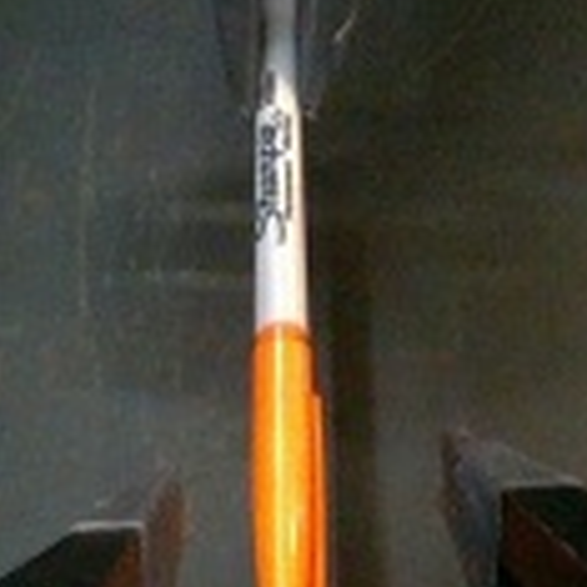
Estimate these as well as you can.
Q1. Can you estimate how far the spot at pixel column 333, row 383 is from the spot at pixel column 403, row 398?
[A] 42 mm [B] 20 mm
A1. B

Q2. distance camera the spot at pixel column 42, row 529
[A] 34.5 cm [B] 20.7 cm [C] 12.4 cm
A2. B

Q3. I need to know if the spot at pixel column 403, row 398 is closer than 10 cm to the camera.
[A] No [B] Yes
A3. A

